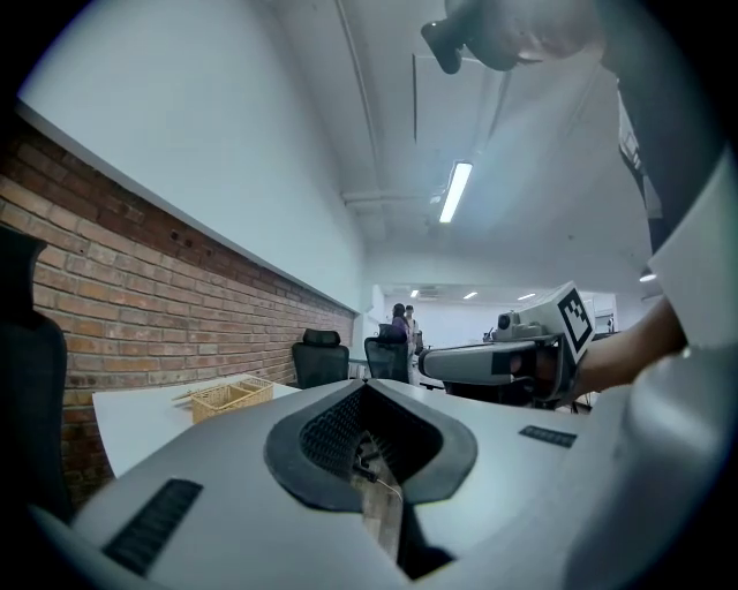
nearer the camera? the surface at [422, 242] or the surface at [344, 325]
The surface at [344, 325]
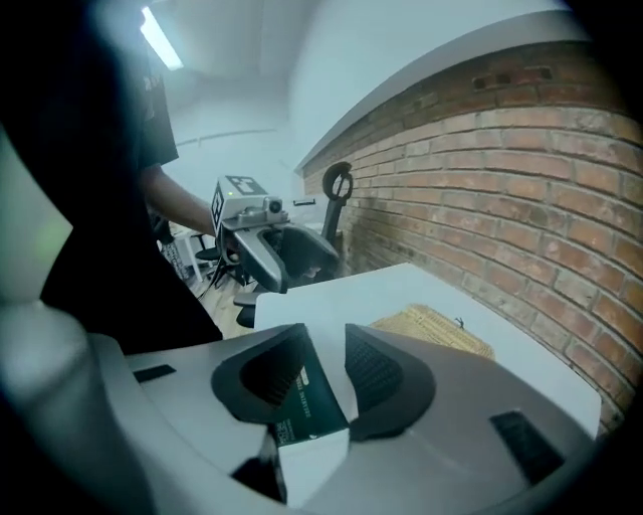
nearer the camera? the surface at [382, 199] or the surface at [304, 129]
The surface at [382, 199]
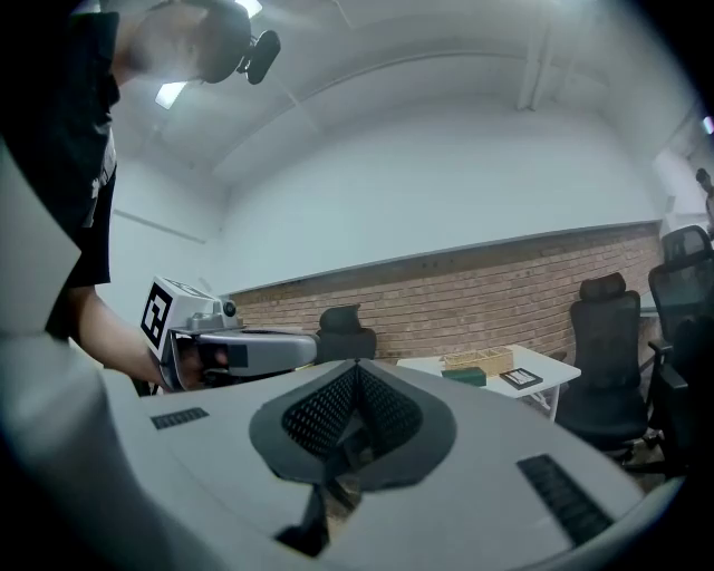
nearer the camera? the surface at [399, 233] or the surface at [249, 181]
The surface at [399, 233]
